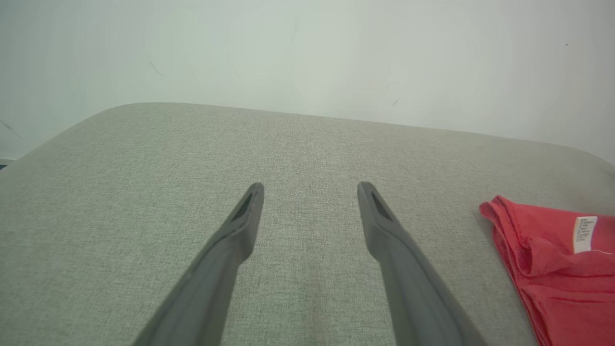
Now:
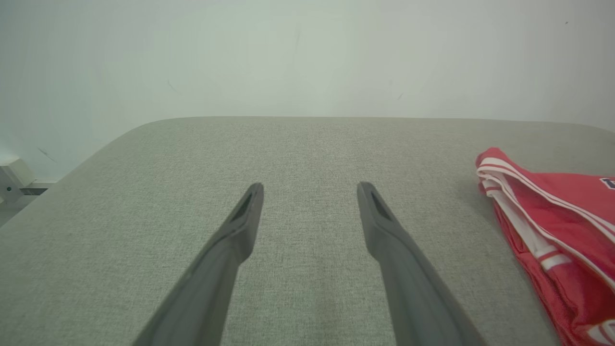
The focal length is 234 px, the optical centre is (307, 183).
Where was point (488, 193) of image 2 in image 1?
[489, 220]
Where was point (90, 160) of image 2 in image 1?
[49, 142]
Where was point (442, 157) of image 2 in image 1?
[439, 172]
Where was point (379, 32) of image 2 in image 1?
[382, 33]
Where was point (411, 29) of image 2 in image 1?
[415, 33]
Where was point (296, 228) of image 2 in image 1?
[277, 246]
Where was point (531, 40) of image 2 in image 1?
[532, 58]
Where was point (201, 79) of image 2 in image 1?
[187, 62]
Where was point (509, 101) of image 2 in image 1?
[503, 117]
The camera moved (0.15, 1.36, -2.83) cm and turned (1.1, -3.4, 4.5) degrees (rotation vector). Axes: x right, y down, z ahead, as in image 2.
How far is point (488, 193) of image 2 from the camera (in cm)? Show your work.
Same point in image 1: (489, 220)
Lens distortion: small
Corrected for the turn = (489, 220) rotated by (-1.1, 3.4, -4.5) degrees = (516, 211)
Shift in x = 516 − 488 = 28 px
Pixels from centre = 516 − 307 = 209 px
Depth = (focal length × move right − pixels from centre × move ahead) / shift = (234 × 0.15 − 209 × (-2.83)) / 28 = (35.1 − (-591.47)) / 28 = 626.57 / 28 = 22.4 cm
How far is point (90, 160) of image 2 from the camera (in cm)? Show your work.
Same point in image 1: (49, 142)
Lens distortion: too large to triangulate
Depth by eye ≈ 33.9 cm
